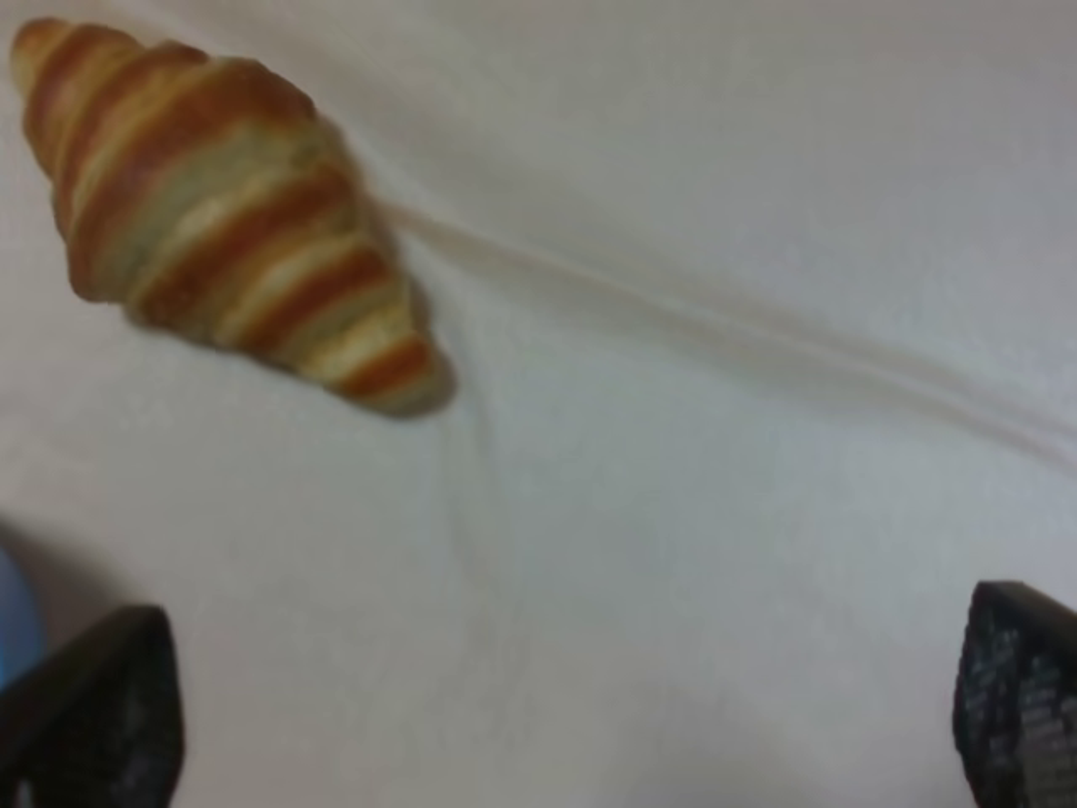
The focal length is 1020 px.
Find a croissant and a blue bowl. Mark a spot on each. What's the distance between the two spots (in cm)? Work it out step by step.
Croissant: at (221, 202), depth: about 27.4 cm
Blue bowl: at (5, 615), depth: about 27.2 cm
Offset in the image plane: about 12.2 cm
Depth offset = 27.4 - 27.2 = 0.2 cm
Straight-line distance = sqrt(offset in the image plane^2 + depth offset^2) = sqrt(12.2^2 + 0.2^2) = 12.2 cm
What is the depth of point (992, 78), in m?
0.363
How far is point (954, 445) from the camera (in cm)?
35.1
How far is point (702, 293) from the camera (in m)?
0.342
